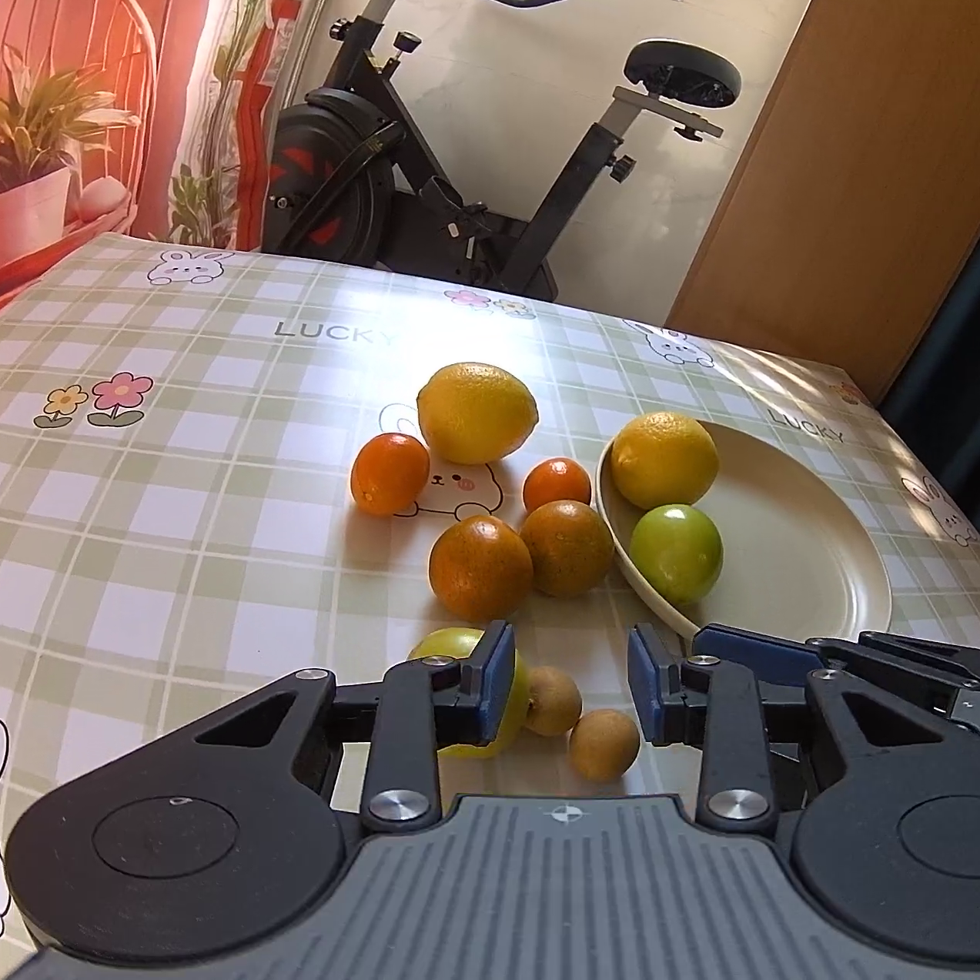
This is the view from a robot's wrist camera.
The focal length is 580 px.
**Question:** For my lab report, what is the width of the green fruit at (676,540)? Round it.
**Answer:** 5 cm

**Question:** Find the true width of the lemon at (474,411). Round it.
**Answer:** 6 cm

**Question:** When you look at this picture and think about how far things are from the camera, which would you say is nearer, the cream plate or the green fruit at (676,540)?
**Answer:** the green fruit

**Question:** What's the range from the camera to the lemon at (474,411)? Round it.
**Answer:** 28 cm

